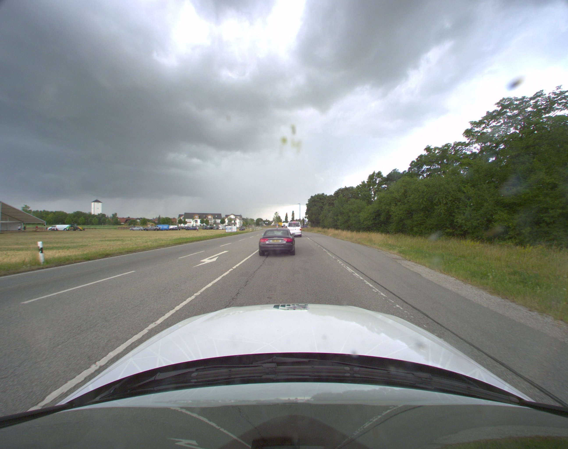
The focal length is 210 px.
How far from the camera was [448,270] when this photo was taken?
7236 millimetres

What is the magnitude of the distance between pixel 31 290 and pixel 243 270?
527cm

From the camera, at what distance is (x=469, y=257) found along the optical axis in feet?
32.1

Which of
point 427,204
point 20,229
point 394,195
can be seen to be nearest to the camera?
point 427,204

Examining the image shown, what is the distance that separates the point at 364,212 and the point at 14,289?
32.4 meters

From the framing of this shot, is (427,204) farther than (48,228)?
No

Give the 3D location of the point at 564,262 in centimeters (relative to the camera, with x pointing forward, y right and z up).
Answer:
(733, 953, -134)

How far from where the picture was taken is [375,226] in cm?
2889

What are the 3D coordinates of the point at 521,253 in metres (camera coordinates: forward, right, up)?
(8.89, 9.75, -1.23)

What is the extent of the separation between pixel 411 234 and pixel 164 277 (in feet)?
69.4

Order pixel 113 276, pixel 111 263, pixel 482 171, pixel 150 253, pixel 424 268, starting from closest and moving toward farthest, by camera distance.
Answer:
pixel 113 276 < pixel 424 268 < pixel 111 263 < pixel 150 253 < pixel 482 171

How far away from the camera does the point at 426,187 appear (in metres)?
17.4

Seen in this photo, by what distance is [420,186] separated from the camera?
18819 millimetres

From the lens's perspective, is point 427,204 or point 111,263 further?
point 427,204

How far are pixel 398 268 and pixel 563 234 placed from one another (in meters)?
8.64

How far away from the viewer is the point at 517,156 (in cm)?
1412

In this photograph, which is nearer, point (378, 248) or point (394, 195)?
point (378, 248)

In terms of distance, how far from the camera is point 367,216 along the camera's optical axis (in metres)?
28.9

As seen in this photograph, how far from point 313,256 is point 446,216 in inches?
544

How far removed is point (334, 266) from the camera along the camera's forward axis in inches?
300

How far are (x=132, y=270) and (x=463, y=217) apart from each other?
18214 millimetres

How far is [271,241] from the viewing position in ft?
32.6

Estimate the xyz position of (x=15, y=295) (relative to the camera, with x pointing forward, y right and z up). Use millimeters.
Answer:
(4961, -6356, -1664)
